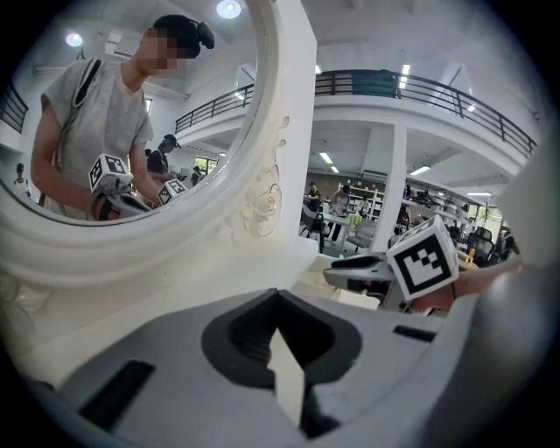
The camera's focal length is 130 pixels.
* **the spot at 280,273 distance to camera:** 22.6 cm.
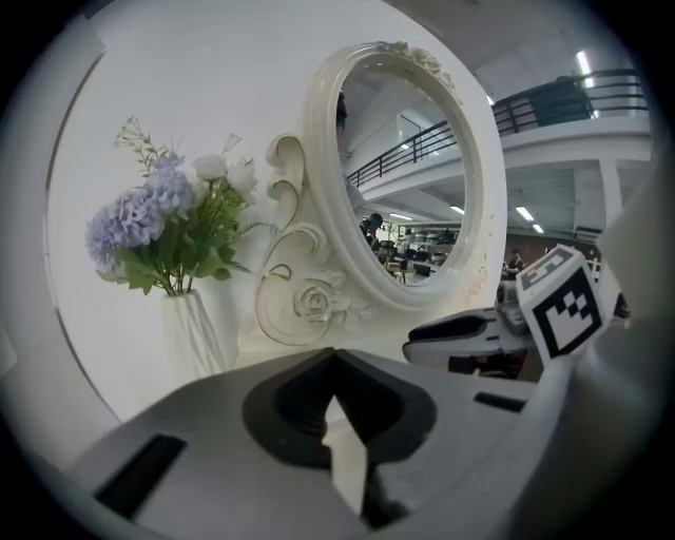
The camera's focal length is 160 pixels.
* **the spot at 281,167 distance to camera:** 18.1 cm.
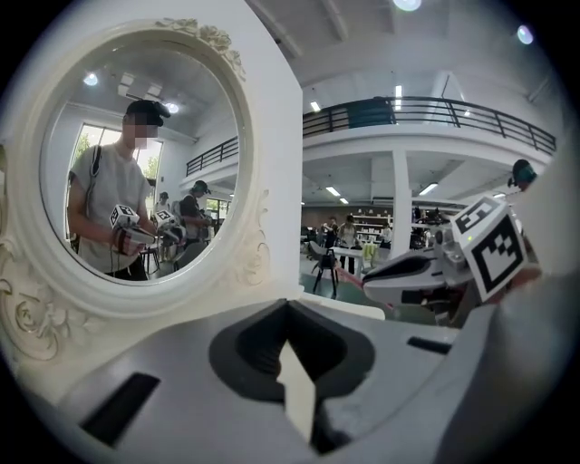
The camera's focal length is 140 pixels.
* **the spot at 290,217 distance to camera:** 63.5 cm.
